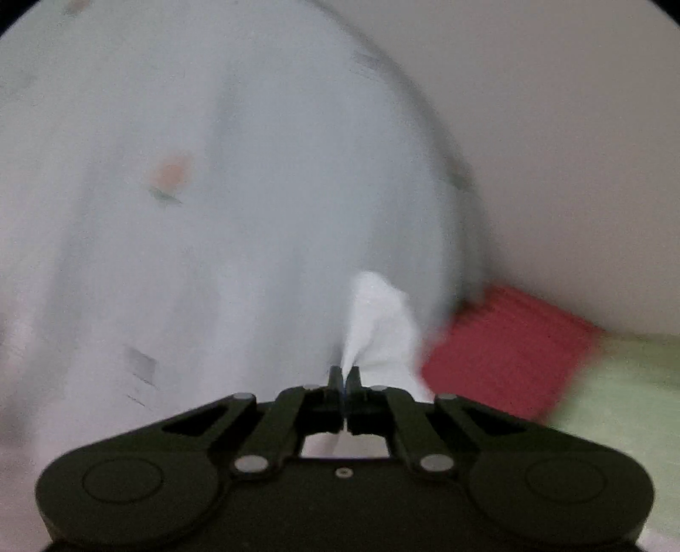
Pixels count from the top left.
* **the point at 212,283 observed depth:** 0.298 metres
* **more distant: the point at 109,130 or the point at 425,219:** the point at 425,219
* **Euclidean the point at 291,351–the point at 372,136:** 0.284 metres
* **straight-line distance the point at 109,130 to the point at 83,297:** 0.189 metres
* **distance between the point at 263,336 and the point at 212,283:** 0.077 metres
